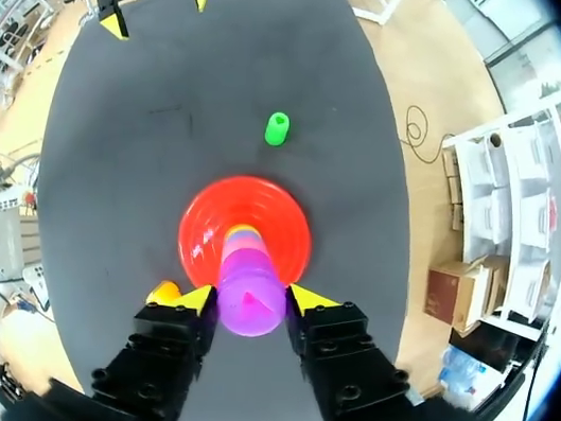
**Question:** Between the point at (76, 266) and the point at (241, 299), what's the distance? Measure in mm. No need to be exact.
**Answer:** 367 millimeters

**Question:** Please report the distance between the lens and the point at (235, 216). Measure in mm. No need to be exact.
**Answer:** 272 millimeters

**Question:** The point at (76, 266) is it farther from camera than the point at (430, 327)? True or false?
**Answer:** False

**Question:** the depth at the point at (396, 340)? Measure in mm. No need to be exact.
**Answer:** 320 millimeters

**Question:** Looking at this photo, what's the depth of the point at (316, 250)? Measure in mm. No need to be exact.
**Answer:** 306 millimeters

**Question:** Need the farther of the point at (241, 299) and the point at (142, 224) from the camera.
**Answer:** The point at (142, 224)

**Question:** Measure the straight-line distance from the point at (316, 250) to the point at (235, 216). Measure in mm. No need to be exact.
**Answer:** 120 millimeters

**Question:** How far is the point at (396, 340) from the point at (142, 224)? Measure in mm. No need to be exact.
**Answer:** 468 millimeters

